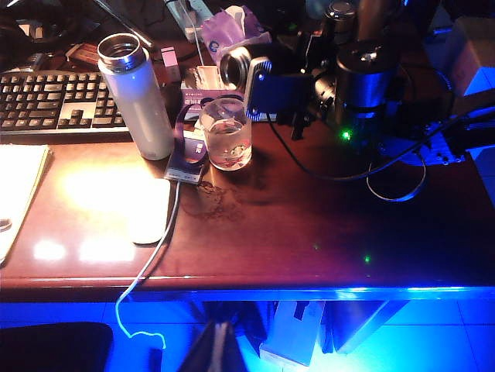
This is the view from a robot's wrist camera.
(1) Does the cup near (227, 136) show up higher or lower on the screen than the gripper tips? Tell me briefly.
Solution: The cup near (227, 136) is higher in the photo.
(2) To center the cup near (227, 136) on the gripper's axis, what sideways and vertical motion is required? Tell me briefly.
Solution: Shift 3.3cm left and 10.4cm down.
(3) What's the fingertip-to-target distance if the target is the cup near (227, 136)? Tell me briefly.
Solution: Measured from the fingertips, the cup near (227, 136) is 43.1cm away.
